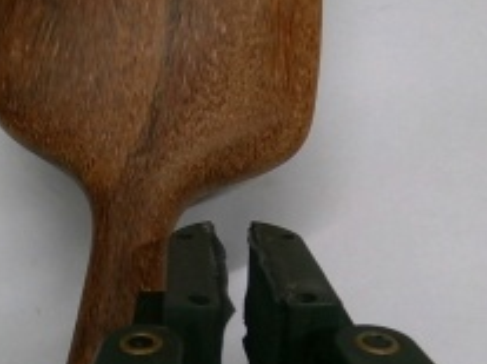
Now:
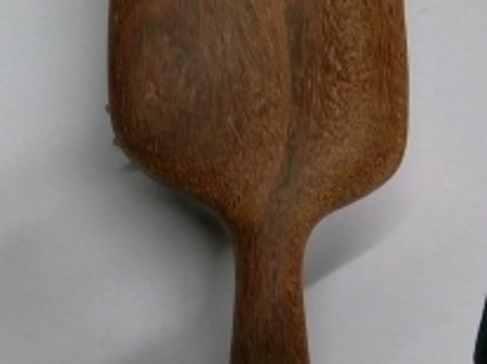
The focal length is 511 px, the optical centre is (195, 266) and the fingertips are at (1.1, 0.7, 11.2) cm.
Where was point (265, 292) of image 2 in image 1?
[111, 265]
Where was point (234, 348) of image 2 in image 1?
[76, 329]
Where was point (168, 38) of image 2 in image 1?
out of view
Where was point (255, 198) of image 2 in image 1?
[110, 162]
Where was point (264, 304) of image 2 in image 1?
[109, 278]
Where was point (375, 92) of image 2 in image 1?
[267, 59]
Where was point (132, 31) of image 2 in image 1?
out of view
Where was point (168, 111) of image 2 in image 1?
[29, 68]
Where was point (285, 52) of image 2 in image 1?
[161, 11]
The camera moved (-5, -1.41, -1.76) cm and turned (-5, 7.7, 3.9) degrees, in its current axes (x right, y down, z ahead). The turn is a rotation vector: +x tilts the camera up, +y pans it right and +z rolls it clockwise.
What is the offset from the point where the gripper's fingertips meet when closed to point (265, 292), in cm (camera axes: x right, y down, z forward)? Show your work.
Same point in image 1: (111, 265)
Lens distortion: small
With the camera's turn undone = (111, 265) rotated by (5, -7.7, -3.9) degrees = (37, 228)
Parallax in x = 37 - 265 = -228 px
Pixels from centre = 37 - 195 = -158 px
Depth = (focal length * move right - pixels from centre * move ahead) / parallax = (511 * (-5) - (-158) * (-1.76)) / (-228) = (-2555 - 278.08) / (-228) = -2833.08 / (-228) = 12.4 cm
Right of the camera = (x - centre x) * depth / focal length = (265 - 195) * 12.4 / 511 = 1.7 cm
Down from the camera = (y - centre y) * depth / focal length = (292 - 266) * 12.4 / 511 = 0.6 cm
From the fingertips = (right, down, depth) - fingertips = (1.7, 0.6, 12.4) - (1.1, 0.7, 11.2) = (0.6, -0.1, 1.2) cm
Between the fingers? maybe
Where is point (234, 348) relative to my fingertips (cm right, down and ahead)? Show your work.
Same point in image 1: (76, 329)
Lens distortion: small
With the camera's turn undone = (76, 329) rotated by (5, -7.7, -3.9) degrees = (5, 296)
Parallax in x = 5 - 234 = -229 px
Pixels from centre = 5 - 195 = -190 px
Depth = (focal length * move right - pixels from centre * move ahead) / parallax = (511 * (-5) - (-190) * (-1.76)) / (-229) = (-2555 - 334.4) / (-229) = -2889.4 / (-229) = 12.6 cm
Right of the camera = (x - centre x) * depth / focal length = (234 - 195) * 12.6 / 511 = 1.0 cm
Down from the camera = (y - centre y) * depth / focal length = (348 - 266) * 12.6 / 511 = 2.0 cm
From the fingertips = (right, down, depth) - fingertips = (1.0, 2.0, 12.6) - (1.1, 0.7, 11.2) = (-0.1, 1.3, 1.4) cm
Between the fingers? maybe
